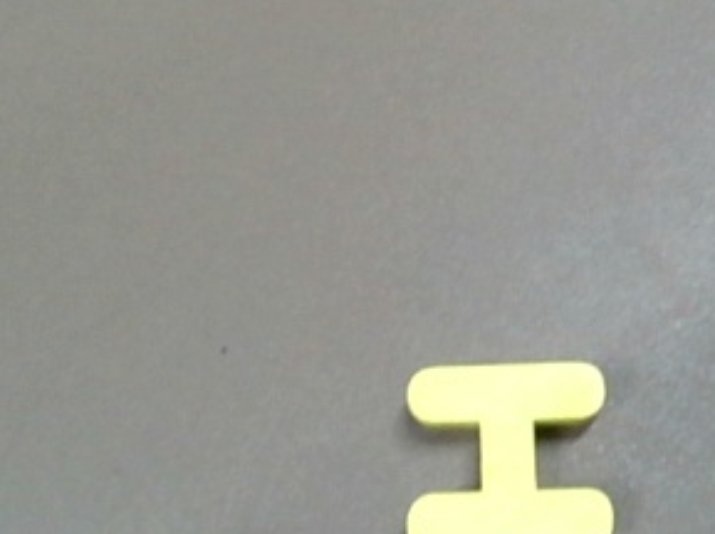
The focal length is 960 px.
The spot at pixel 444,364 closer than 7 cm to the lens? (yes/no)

no

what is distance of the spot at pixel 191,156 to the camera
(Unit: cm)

18.6 cm

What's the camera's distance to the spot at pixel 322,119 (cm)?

18.5 cm

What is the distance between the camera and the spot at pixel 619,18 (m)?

0.182 m

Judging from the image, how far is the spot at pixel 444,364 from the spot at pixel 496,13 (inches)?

2.8 in

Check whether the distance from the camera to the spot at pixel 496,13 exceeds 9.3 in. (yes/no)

no

